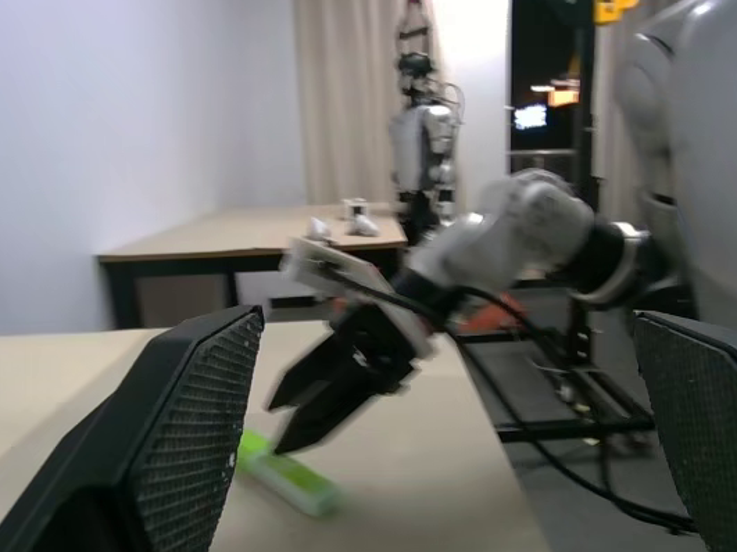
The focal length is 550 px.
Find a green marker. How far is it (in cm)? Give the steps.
Position in the image: (285, 472)
Edges: (274, 492), (296, 460)
Size in the image = √((296 − 274)² + (492 − 460)²) = 39 px
Real size ≈ 2.5 cm
Depth = focal length × real size ÷ size in the image = 550 × 2.5 ÷ 39 = 35.3 cm
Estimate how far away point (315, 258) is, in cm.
32.7
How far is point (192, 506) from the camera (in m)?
0.07
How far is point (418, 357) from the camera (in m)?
0.35
